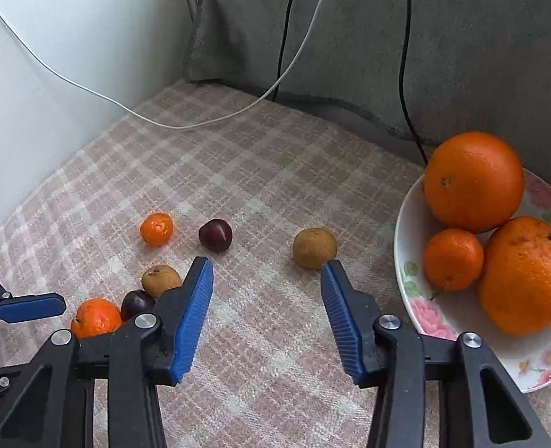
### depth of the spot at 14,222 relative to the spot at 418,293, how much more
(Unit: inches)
4.1 inches.

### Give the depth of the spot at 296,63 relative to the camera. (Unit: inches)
10.7 inches.

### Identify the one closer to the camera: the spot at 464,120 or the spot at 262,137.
The spot at 464,120.

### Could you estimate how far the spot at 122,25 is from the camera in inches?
10.6 inches.

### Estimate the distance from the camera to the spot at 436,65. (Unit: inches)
6.9 inches.

